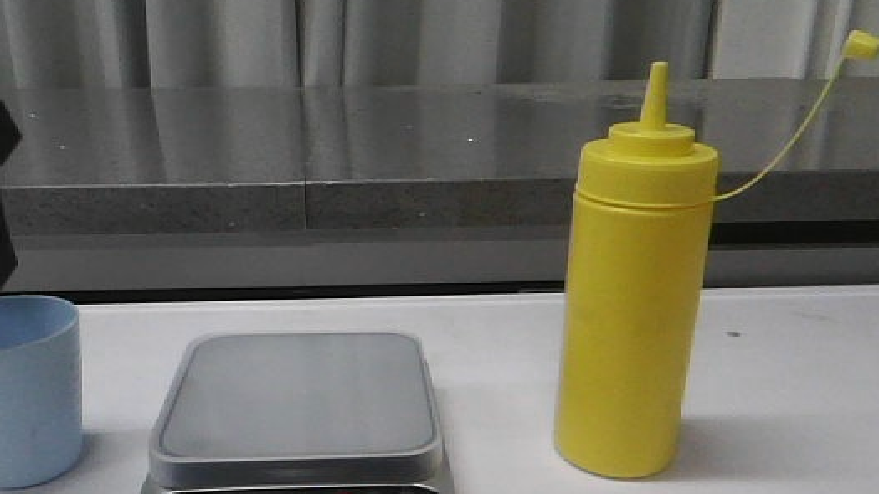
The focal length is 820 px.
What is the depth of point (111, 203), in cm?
62.8
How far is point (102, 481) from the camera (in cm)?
43.5
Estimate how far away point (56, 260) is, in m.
0.664
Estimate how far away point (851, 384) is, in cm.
52.2
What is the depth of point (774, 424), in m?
0.475
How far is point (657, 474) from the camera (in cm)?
42.7
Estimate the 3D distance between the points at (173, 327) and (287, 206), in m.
0.126
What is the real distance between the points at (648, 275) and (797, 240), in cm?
40.3
